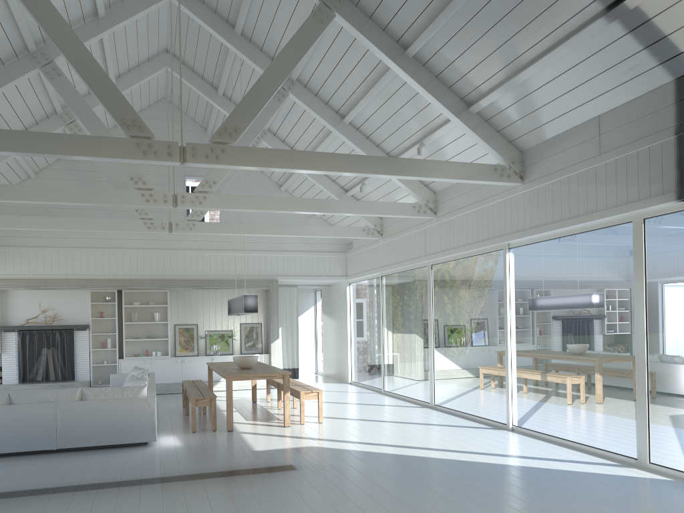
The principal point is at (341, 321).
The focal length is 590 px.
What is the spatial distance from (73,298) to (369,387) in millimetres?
6392

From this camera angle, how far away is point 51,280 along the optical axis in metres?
11.8

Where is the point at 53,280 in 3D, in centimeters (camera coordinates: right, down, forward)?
(-579, -82, 1180)

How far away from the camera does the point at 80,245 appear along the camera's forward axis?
39.5ft

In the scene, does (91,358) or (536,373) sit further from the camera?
(91,358)

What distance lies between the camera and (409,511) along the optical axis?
442 cm

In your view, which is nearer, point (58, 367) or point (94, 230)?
point (94, 230)

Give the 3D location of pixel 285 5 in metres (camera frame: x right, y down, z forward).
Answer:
(-0.70, -3.92, 7.30)

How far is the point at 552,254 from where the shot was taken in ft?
22.3

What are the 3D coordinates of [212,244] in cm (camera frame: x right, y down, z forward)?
(-283, -168, 1283)

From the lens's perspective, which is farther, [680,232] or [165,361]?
[165,361]

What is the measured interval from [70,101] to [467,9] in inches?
206

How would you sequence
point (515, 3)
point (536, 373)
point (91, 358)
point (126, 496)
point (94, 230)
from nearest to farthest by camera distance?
point (126, 496) → point (515, 3) → point (536, 373) → point (94, 230) → point (91, 358)

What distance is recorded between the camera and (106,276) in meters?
12.2

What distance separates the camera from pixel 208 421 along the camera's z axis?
876 cm

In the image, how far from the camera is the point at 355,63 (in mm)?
7534

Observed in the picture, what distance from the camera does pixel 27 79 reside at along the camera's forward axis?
8.33 metres

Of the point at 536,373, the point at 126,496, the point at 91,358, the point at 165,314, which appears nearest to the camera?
the point at 126,496

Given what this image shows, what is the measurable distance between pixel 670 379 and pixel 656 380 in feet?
0.53

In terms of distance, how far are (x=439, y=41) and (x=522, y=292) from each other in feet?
10.1

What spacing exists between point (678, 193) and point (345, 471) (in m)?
3.87

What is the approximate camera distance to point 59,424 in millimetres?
6726

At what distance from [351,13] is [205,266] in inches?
289
